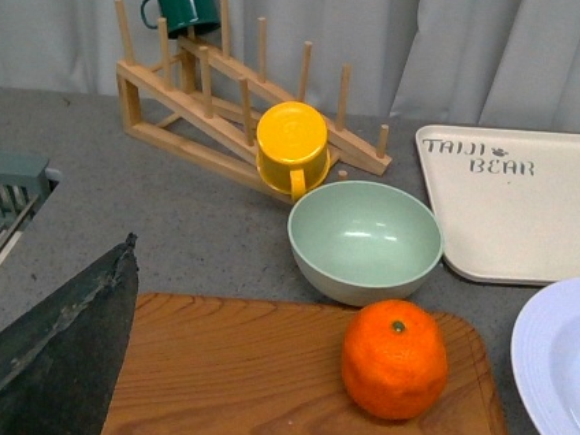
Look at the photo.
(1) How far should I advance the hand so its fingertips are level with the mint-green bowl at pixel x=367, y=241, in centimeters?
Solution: 34.4 cm
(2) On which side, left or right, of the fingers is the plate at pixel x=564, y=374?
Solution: right
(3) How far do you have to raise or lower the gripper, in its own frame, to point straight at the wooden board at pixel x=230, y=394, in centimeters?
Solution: 27.2 cm down
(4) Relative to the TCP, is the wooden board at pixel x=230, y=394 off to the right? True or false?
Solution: false
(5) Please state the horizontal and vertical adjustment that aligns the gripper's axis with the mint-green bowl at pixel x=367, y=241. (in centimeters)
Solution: 4.6 cm right / 26.4 cm down
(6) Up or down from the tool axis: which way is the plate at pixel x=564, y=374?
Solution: down
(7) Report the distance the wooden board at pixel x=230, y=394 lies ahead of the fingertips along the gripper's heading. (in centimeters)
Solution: 17.7 cm
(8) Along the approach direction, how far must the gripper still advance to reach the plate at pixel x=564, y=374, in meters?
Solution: 0.200 m
